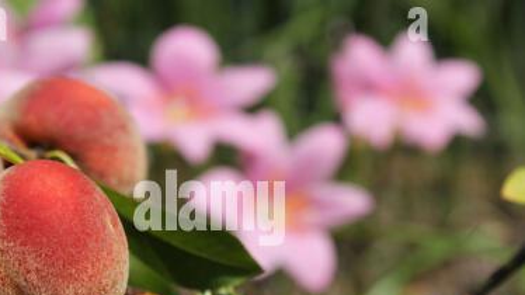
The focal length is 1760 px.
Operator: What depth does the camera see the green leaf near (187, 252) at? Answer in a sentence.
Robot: The camera sees the green leaf near (187, 252) at a depth of 64.6 cm.
